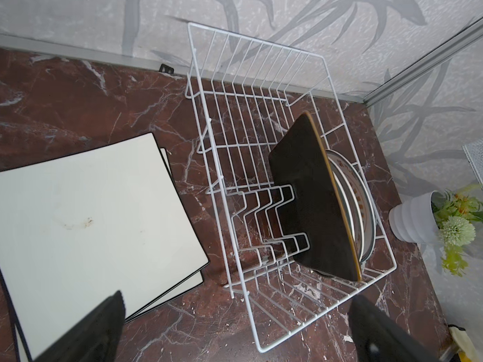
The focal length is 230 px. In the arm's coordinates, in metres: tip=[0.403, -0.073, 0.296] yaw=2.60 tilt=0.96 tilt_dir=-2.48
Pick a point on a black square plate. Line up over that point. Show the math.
Black square plate: pixel (307, 192)
Where the gripper would land: (143, 292)
Offset right in the picture ≈ 0.192 m
Offset up in the picture ≈ 0.123 m
Picture right, in the arm's axes = (cos(yaw), sin(yaw)) = (cos(2.60), sin(2.60)) = (-0.857, 0.516)
Picture up, in the arm's axes = (-sin(yaw), cos(yaw)) = (-0.516, -0.857)
Move = offset right × picture right + offset up × picture up = 0.192 × (-0.857, 0.516) + 0.123 × (-0.516, -0.857) = (-0.228, -0.006) m
Goal = tip + move = (0.403, -0.073) + (-0.228, -0.006) = (0.175, -0.079) m
Distance to move = √((-0.228)² + (-0.006)²) = 0.228 m
Lined up before the move (within 0.02 m)? 0.228 ≥ 0.02, so no
